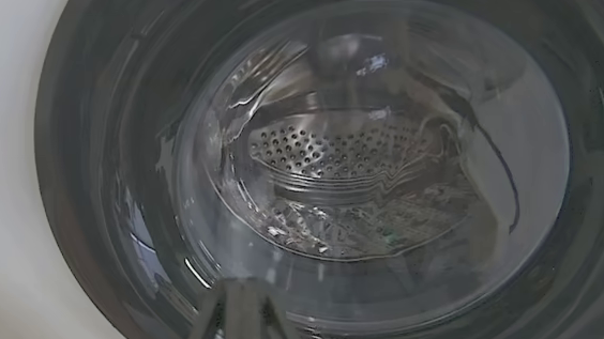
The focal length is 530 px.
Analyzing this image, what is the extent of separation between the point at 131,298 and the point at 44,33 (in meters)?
0.227

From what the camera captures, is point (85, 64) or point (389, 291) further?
point (389, 291)

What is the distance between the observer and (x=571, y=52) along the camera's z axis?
1.121ft

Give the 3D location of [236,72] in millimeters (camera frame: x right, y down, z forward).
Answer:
(-47, -67, 368)

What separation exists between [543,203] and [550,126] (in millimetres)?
66

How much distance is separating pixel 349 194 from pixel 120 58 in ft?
0.708

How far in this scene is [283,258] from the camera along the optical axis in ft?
1.573

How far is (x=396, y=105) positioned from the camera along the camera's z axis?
1.317ft

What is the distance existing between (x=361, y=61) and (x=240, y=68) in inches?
3.32

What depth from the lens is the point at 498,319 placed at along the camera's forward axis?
45.6cm

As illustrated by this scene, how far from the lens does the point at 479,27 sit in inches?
13.67

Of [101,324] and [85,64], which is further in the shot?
[101,324]

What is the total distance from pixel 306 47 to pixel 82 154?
0.579 feet

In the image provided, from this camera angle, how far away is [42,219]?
1.435 ft

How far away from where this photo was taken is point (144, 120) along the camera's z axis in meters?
0.367

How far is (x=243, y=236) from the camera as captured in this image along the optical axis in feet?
1.514

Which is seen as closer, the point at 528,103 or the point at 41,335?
the point at 528,103

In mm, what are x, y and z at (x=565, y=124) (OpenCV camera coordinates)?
(177, -29, 373)

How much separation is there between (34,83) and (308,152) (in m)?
0.213

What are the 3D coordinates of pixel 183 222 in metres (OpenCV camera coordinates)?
(-0.100, 0.045, 0.427)

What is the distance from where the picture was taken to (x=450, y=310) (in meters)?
0.472
